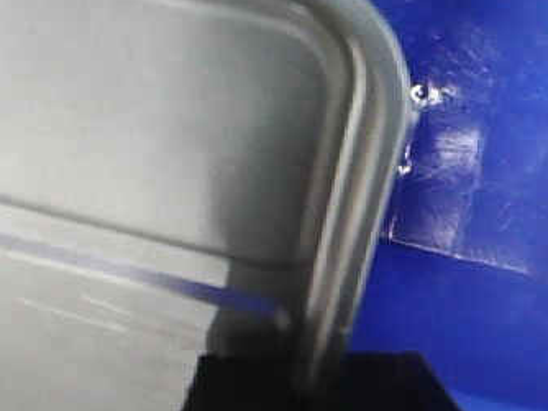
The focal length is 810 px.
[request] How far off is pixel (141,117) from whoever took this picture?
[reply] Pixel (141,117) has a depth from the camera of 11.9 cm.
[request] Straight-line distance, pixel (118,99) to pixel (23,375)?
[reply] The segment joining pixel (118,99) and pixel (23,375) has a length of 4.8 cm.
[request] Report the depth value at pixel (438,203).
[reply] The camera sees pixel (438,203) at a depth of 30.8 cm.
